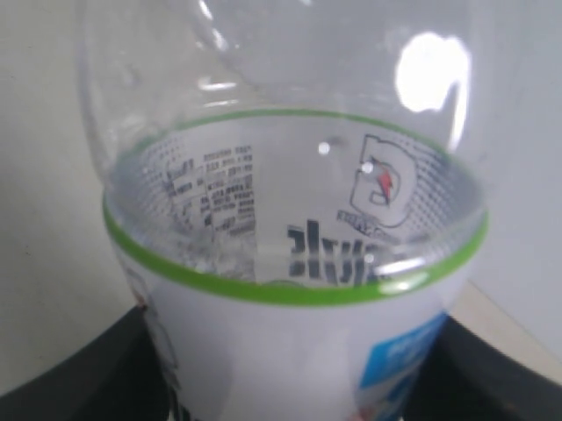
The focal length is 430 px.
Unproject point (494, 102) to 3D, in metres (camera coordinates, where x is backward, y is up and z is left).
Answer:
(-0.338, 0.071, -0.166)

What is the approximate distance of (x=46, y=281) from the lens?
187mm

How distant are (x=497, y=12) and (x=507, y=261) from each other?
200 millimetres

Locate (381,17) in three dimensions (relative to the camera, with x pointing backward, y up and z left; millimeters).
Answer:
(-358, 145, -84)

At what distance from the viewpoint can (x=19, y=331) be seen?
167mm

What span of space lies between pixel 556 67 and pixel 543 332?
220mm

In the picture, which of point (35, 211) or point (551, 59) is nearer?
point (35, 211)

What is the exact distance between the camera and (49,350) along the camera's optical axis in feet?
0.55

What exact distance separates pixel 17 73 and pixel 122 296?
0.17m

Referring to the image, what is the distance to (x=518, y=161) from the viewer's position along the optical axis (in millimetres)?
342

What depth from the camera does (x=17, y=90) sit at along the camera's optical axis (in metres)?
0.26

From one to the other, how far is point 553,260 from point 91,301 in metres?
0.34

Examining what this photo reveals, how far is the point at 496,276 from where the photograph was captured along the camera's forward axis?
380 millimetres

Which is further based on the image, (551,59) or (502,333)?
(502,333)

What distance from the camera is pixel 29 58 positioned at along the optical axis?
0.946 ft

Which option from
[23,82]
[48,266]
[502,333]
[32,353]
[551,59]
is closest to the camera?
[32,353]

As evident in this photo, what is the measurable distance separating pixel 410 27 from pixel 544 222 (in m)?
0.19

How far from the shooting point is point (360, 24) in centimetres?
36.3

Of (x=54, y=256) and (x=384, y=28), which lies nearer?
(x=54, y=256)

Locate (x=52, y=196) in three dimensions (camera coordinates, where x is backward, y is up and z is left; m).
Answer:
(-0.220, -0.001, 0.114)

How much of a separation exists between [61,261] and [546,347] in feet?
1.26

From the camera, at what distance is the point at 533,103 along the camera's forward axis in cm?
32.4

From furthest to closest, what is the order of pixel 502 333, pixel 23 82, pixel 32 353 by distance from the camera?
pixel 502 333
pixel 23 82
pixel 32 353
